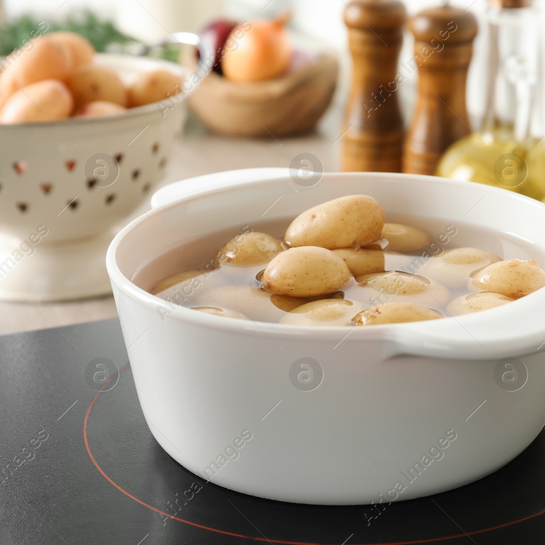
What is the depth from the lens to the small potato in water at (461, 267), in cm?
109.3
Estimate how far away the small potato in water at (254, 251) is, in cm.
109.6
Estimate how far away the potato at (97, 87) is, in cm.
132.6
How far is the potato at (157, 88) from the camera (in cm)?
134.1
